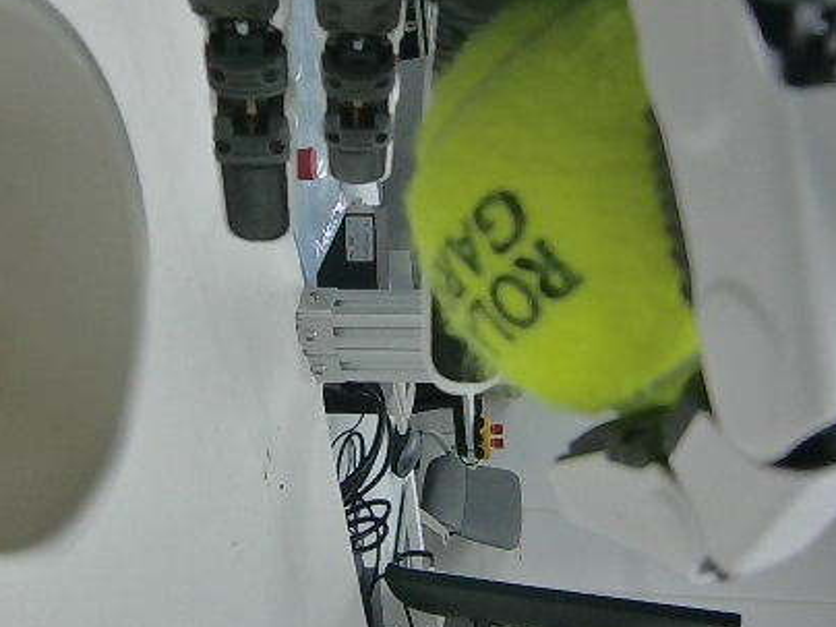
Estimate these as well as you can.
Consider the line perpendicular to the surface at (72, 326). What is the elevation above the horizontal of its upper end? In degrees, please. 6
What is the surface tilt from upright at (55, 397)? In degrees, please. 4
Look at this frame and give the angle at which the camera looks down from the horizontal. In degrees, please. 8
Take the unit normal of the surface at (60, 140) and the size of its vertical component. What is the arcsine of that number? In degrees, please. 7
